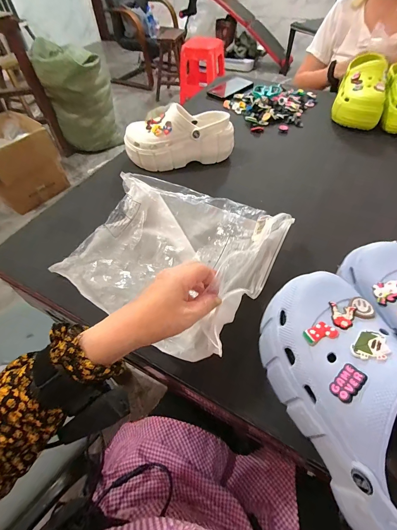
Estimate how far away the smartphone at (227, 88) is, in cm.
90.7
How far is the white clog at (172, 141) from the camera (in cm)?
62.3
